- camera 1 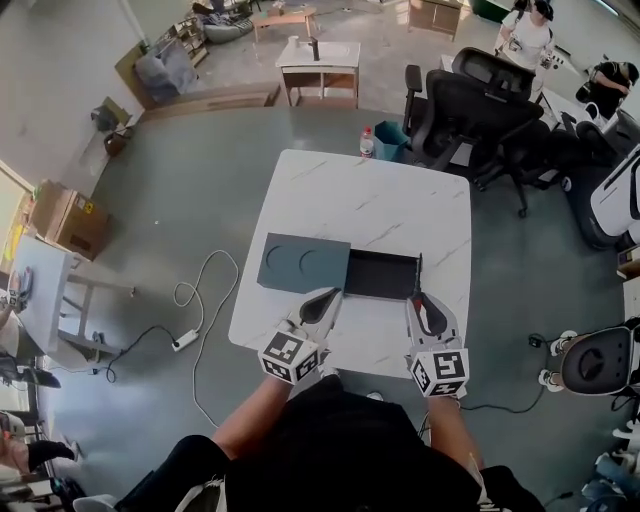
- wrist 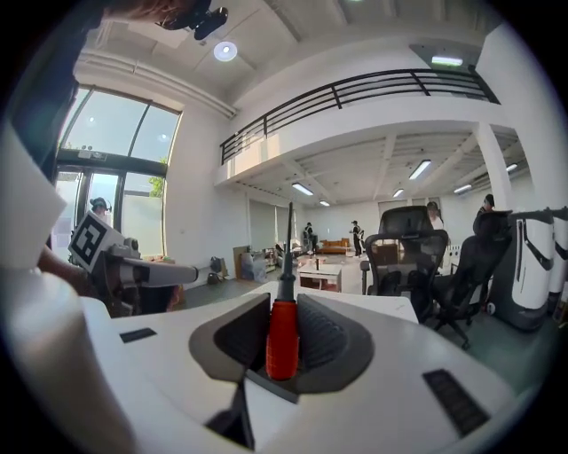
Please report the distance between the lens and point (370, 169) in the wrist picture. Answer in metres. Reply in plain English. Point (370, 169) in the wrist picture sits about 3.16 meters away.
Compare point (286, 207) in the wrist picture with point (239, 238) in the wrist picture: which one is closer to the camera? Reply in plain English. That would be point (239, 238) in the wrist picture.
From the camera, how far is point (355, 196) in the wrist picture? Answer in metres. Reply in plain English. 5.65 meters, roughly.
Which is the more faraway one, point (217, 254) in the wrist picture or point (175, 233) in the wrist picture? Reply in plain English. That's point (217, 254) in the wrist picture.
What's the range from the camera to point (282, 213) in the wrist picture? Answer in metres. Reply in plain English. It's 5.92 meters away.
